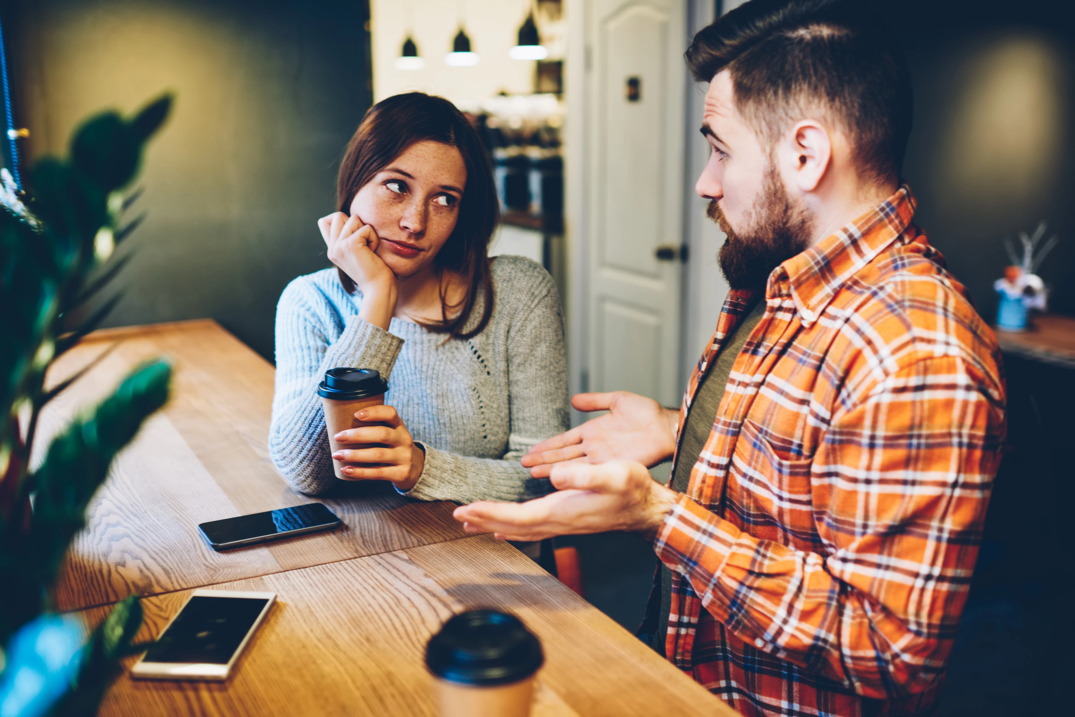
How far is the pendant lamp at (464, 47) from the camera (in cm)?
525.8
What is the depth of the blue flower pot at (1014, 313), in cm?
318.0
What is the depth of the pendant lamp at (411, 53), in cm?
669.1
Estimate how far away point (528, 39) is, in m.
4.797
